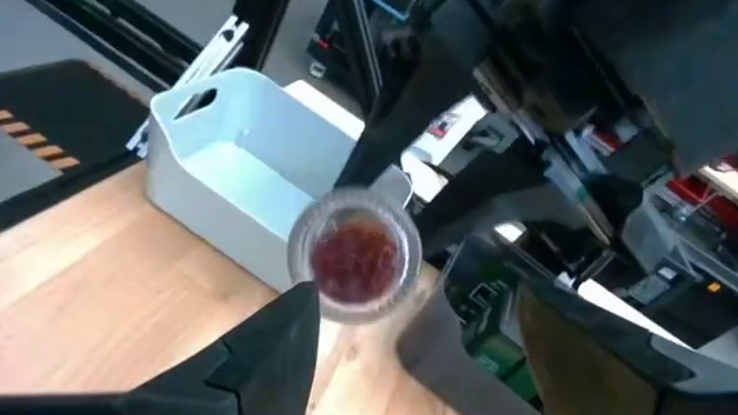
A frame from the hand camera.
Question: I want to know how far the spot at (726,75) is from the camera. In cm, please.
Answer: 11 cm

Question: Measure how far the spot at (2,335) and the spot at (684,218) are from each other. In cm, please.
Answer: 488 cm

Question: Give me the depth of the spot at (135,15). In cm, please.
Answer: 46 cm

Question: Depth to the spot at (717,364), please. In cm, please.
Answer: 6 cm

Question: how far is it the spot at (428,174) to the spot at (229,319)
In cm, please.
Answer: 35 cm

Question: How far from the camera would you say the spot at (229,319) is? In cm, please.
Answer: 31 cm

